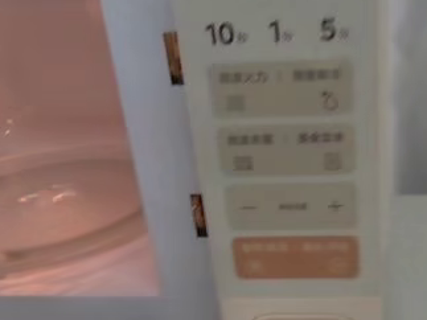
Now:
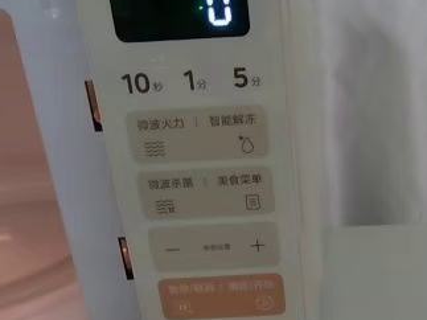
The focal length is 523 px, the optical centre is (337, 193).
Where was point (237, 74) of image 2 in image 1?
[324, 26]
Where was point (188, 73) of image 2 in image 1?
[274, 24]
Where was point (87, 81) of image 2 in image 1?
[167, 33]
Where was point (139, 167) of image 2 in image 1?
[219, 121]
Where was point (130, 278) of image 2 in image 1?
[202, 235]
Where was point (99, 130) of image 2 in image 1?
[178, 83]
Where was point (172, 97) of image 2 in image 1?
[256, 49]
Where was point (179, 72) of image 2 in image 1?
[264, 22]
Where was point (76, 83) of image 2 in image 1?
[154, 36]
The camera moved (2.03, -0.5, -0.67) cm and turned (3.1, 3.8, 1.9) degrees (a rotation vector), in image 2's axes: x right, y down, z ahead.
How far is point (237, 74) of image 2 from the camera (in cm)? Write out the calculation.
Same point in image 1: (324, 26)
Lens distortion: small
Corrected for the turn = (324, 26) rotated by (-3.1, -3.8, -1.9) degrees = (285, 57)
Disparity in x = 285 - 237 = 48 px
Pixels from centre = 285 - 337 = -52 px
Depth = (focal length · move right - pixels from centre · move ahead) / disparity = (523 · 2.03 - (-52) · (-0.67)) / 48 = (1061.69 - 34.84) / 48 = 1026.85 / 48 = 21.4 cm
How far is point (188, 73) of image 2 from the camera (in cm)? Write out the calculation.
Same point in image 1: (274, 24)
Lens distortion: small
Corrected for the turn = (274, 24) rotated by (-3.1, -3.8, -1.9) degrees = (235, 56)
Disparity in x = 235 - 188 = 47 px
Pixels from centre = 235 - 337 = -102 px
Depth = (focal length · move right - pixels from centre · move ahead) / disparity = (523 · 2.03 - (-102) · (-0.67)) / 47 = (1061.69 - 68.34) / 47 = 993.35 / 47 = 21.1 cm
